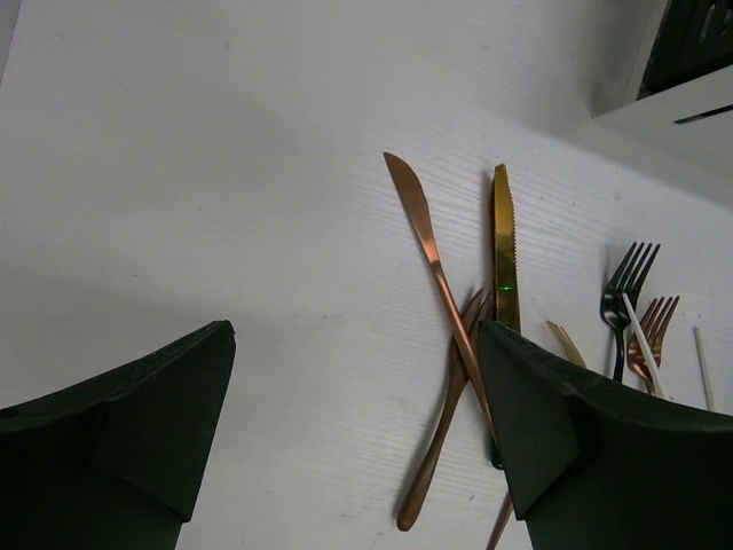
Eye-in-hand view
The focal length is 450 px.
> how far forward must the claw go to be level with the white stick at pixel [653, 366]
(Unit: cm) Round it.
6 centimeters
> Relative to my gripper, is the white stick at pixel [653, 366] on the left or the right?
right
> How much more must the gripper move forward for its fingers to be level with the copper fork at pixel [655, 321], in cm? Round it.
9 centimeters
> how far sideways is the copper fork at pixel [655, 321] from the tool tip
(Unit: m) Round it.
0.20 meters to the right
